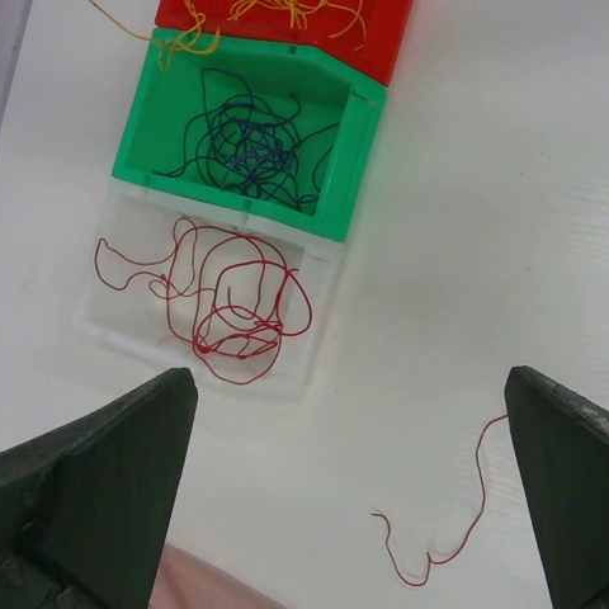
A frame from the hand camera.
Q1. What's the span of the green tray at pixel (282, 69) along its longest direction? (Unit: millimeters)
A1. 183 mm or so.

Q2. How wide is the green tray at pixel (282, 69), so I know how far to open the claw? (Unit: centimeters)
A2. 12.1 cm or so.

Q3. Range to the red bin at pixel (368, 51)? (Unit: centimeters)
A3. I'd estimate 39.6 cm.

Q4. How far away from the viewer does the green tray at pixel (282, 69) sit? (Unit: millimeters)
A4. About 399 mm from the camera.

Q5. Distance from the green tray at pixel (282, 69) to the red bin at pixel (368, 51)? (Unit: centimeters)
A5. approx 6.4 cm

